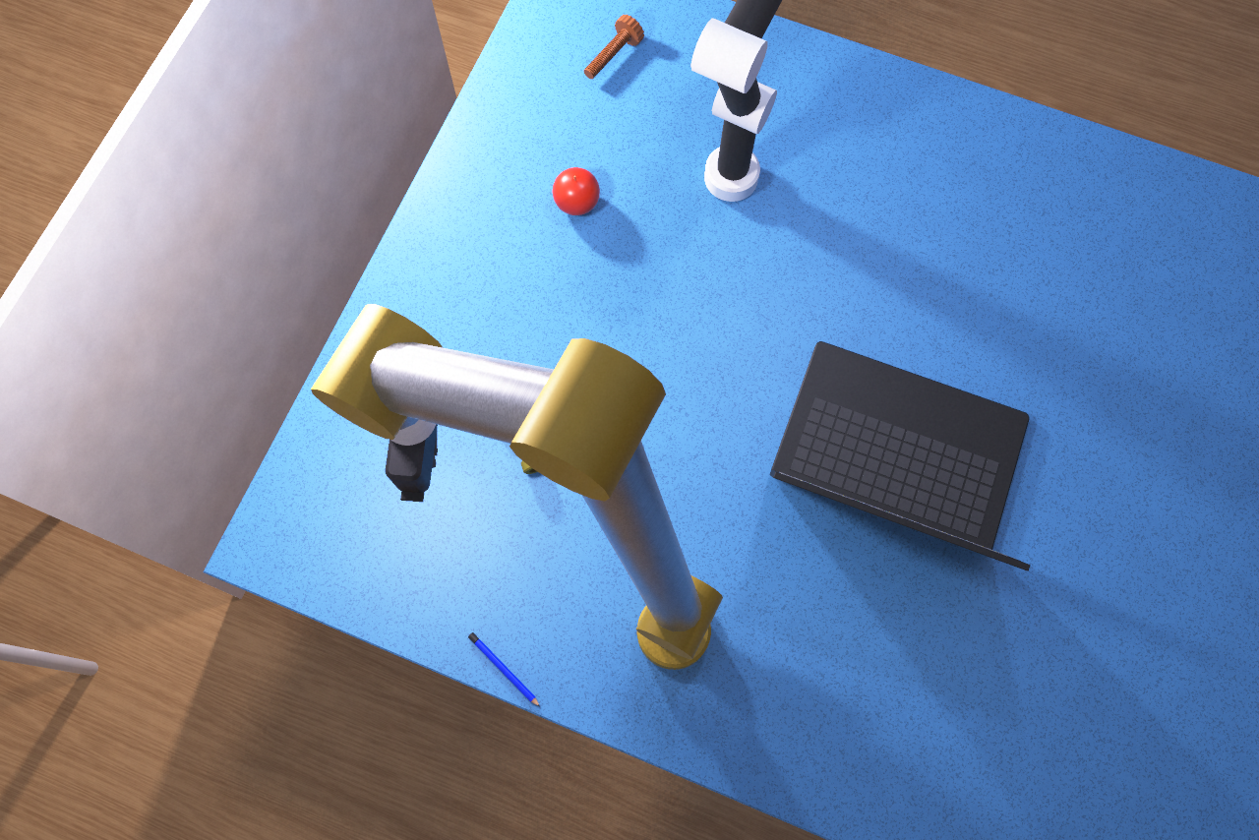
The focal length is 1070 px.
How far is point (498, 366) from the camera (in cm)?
72.1
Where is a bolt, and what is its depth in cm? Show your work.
Pixel: (624, 36)
Opposite edges: (585, 73), (637, 21)
Size in the image = √((637 − 585)² + (73 − 21)²) = 74 px
True size ≈ 11.5 cm
Distance from the camera = focal length × true size / size in the image = 1070 × 11.5 / 74 = 166.3 cm
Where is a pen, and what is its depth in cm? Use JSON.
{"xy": [504, 669], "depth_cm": 137.2}
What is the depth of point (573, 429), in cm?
64.7
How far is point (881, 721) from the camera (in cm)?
136.1
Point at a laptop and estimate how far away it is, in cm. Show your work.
Pixel: (903, 449)
Opposite edges: (792, 408), (1009, 485)
Size in the image = √((1009 − 792)² + (485 − 408)²) = 230 px
True size ≈ 30.9 cm
Distance from the camera = focal length × true size / size in the image = 1070 × 30.9 / 230 = 143.8 cm
